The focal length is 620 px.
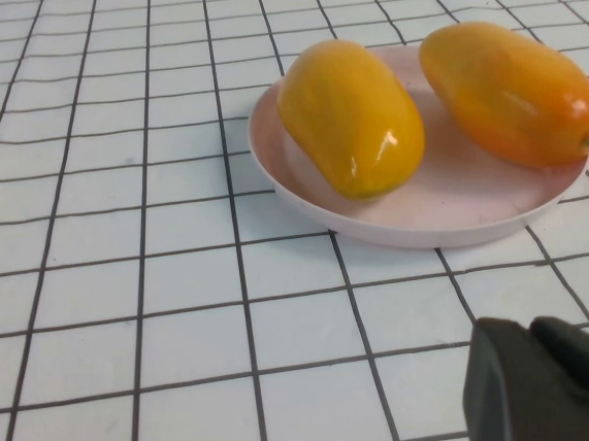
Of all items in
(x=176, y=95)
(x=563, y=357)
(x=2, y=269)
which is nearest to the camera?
(x=563, y=357)

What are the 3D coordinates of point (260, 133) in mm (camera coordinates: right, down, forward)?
(-20, -51, 365)

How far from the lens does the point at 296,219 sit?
0.328 metres

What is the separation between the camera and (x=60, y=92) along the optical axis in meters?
0.444

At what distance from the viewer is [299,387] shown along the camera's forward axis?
9.82 inches

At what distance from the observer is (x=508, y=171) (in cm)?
34.5

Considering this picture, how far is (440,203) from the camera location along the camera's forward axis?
0.329m

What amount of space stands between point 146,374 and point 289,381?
0.195ft

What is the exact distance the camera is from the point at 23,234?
32.9cm

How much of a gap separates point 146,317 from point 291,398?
3.11 inches

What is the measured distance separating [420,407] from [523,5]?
395mm

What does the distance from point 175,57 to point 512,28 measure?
0.844 feet

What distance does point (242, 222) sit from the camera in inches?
12.94

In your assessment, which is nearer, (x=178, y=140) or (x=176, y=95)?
(x=178, y=140)

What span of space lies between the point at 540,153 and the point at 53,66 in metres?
0.352

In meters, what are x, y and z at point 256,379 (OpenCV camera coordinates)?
(-0.016, 0.065, 0.253)

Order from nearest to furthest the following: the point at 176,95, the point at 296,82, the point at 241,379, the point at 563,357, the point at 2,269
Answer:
the point at 563,357 → the point at 241,379 → the point at 2,269 → the point at 296,82 → the point at 176,95

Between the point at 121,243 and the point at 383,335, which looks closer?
the point at 383,335

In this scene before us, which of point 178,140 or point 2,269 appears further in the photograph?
point 178,140

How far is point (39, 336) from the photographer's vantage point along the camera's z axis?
0.276 m

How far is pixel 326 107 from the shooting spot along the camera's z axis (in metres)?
0.316

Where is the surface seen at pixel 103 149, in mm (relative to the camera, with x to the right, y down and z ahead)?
(-118, -44, 386)

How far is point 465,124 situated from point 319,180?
8.5 cm
